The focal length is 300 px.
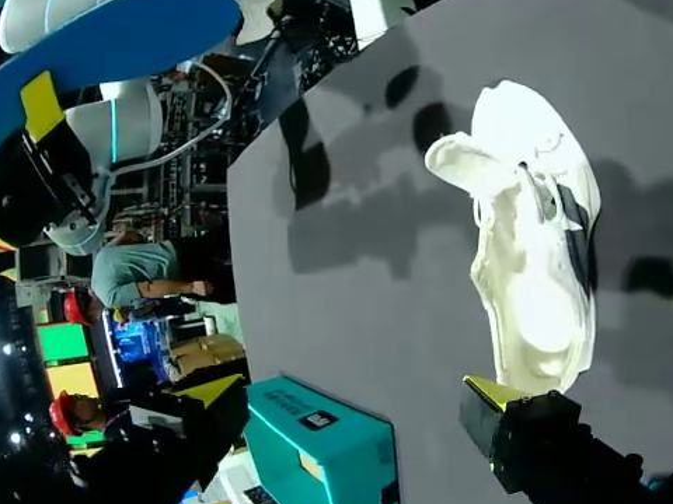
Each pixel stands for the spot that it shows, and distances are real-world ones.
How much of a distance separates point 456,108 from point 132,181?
2.414 metres

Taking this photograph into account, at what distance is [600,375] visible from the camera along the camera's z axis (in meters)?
0.180

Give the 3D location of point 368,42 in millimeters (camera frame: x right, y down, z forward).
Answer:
(71, -596, 684)

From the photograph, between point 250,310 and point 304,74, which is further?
point 304,74

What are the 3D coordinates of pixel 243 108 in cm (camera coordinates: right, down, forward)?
(-97.3, -146.7, 267.6)

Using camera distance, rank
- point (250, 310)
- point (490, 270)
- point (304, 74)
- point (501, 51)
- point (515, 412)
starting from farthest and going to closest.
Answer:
point (304, 74), point (250, 310), point (501, 51), point (490, 270), point (515, 412)

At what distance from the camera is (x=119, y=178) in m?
1.829

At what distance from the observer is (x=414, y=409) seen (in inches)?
14.59

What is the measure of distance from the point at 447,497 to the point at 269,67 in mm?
3137

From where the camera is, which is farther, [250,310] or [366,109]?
[250,310]

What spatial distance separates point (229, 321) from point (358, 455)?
3673mm

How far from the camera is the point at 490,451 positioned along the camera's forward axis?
0.066m

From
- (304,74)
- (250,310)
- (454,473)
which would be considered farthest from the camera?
(304,74)

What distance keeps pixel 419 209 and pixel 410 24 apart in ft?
0.945

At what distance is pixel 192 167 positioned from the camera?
7.364 ft

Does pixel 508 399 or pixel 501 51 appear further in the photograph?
pixel 501 51

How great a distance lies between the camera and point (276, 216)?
645 millimetres

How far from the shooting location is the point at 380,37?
379mm

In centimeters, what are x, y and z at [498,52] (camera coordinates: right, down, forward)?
(17.4, -23.5, 24.4)

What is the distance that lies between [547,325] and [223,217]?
2.562 metres

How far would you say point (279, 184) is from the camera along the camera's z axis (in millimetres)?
629

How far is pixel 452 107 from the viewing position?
0.997 feet

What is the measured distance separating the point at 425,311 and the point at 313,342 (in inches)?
11.01
